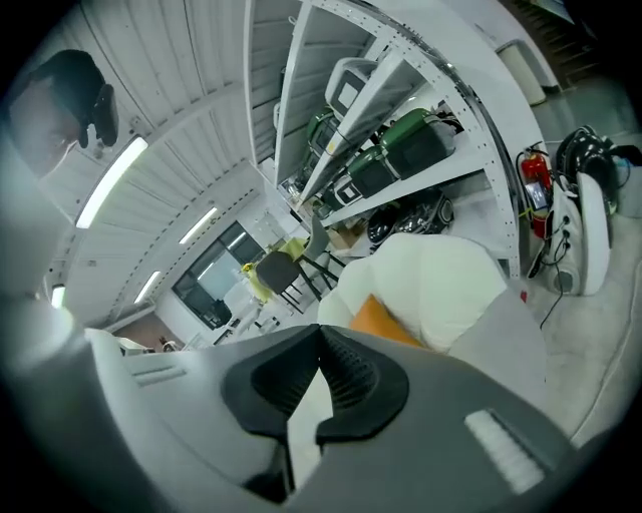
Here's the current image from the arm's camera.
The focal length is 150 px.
Q: Can you tell how far pixel column 336, row 219 is from the camera? [mm]
A: Approximately 1436 millimetres.
Q: Can you tell how far pixel column 351, row 285 is from the camera? [mm]
A: Approximately 670 millimetres.
Q: Can you tell how far pixel column 192, row 198 is from the camera? [mm]
A: Approximately 2542 millimetres.
Q: Can you tell how far pixel column 426, row 205 is from the camera? [mm]
A: Approximately 836 millimetres.
Q: Can you tell how far pixel column 441, row 133 is from the camera? [mm]
A: Approximately 415 millimetres.
Q: Can you tell how far pixel column 333, row 250 is from the camera? [mm]
A: Approximately 2102 millimetres.
Q: How far from pixel column 351, row 285 is pixel column 333, row 250? [mm]
A: roughly 1440 millimetres
Q: the depth at pixel column 355, row 134? [mm]
A: That's 826 millimetres.
